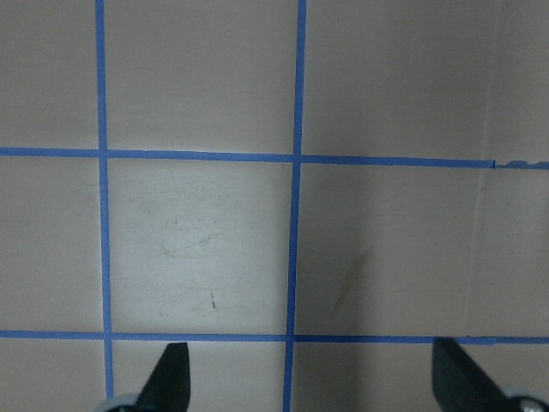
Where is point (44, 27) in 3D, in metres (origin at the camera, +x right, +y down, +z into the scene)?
(-0.273, -0.212, 0.465)

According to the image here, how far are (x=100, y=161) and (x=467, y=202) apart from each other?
1.533 ft

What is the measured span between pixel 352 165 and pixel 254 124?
0.133 m

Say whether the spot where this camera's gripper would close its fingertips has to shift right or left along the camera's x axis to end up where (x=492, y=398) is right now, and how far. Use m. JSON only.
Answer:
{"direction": "right", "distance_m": 0.047}

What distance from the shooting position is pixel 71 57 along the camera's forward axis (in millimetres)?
472

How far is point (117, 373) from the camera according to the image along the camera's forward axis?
53.1 cm

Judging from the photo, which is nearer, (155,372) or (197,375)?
(155,372)

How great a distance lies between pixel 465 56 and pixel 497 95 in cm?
6.4

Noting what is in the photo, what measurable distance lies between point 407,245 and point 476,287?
0.113 metres

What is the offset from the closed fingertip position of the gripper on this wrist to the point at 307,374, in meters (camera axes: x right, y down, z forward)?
(0.029, 0.170, 0.381)

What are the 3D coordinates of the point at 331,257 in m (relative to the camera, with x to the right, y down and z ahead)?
(0.071, 0.066, 0.519)

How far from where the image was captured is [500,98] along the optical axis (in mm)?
497

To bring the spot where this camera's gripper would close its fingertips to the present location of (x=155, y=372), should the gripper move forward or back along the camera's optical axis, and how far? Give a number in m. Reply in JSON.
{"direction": "back", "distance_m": 0.037}

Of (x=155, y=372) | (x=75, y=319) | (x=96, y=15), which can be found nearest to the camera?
(x=155, y=372)

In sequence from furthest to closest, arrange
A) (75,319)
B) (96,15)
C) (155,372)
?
1. (75,319)
2. (96,15)
3. (155,372)

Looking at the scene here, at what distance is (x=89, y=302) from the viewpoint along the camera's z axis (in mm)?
515

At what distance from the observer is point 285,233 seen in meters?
0.512

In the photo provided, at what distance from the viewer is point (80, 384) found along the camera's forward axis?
0.531 m

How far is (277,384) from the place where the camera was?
542mm

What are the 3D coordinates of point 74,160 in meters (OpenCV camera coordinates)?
(-0.249, -0.057, 0.489)

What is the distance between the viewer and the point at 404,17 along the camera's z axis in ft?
1.570

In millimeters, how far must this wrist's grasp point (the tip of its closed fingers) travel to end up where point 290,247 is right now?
355

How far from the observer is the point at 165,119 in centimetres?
48.6

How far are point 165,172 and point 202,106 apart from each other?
3.68 inches

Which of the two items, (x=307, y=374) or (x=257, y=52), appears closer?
(x=257, y=52)

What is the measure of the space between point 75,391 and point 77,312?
4.46 inches

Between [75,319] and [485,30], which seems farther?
[75,319]
